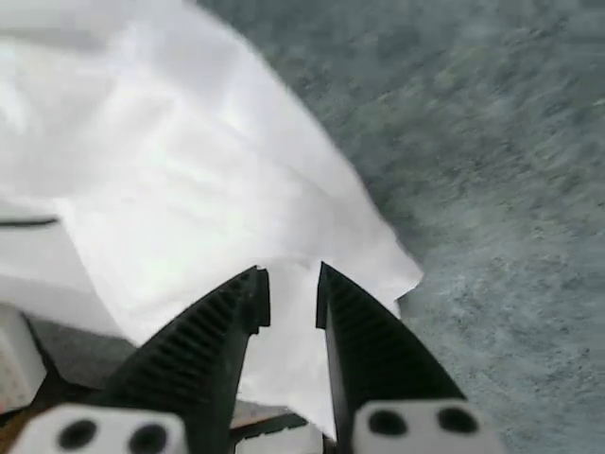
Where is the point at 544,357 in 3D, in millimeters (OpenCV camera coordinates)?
(124, 68, 216)

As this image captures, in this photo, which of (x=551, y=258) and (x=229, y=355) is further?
(x=551, y=258)

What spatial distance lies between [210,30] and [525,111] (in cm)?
10.4

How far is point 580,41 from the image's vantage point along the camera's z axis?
0.423ft

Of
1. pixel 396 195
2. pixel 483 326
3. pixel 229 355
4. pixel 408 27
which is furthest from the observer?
pixel 483 326

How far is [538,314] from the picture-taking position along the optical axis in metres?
0.198

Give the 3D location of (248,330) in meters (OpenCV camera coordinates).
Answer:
(-0.013, 0.030, 0.118)

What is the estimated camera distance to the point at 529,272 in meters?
0.183

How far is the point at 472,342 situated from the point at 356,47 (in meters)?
0.152

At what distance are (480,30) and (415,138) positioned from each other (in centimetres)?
3.7

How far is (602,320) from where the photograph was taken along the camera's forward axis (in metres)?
0.200

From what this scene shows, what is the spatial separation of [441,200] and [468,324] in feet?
0.242

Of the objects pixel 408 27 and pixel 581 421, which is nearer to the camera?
pixel 408 27

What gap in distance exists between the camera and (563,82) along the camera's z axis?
0.447ft

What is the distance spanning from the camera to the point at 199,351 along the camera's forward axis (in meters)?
0.094

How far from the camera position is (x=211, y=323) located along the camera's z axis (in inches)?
4.13

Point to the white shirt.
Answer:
(190,189)

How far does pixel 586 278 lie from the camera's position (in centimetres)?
18.5
